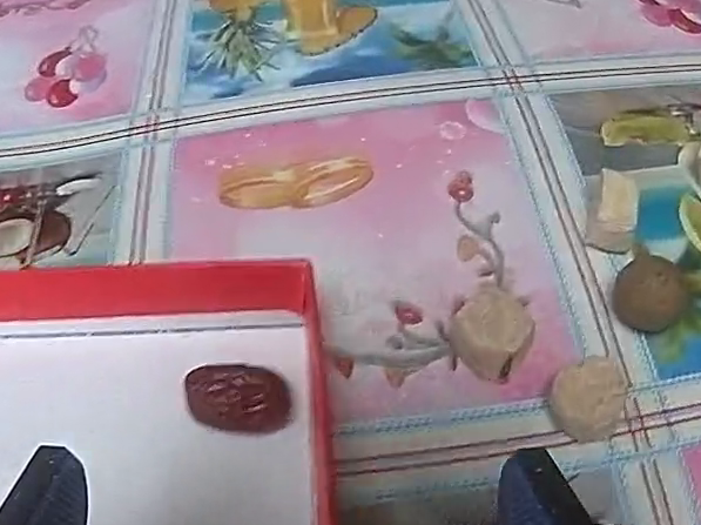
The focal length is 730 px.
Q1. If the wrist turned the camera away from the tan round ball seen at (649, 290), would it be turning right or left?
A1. left

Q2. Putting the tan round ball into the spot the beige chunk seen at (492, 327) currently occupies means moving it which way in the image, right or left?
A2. left

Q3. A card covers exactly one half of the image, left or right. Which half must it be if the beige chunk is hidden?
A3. right

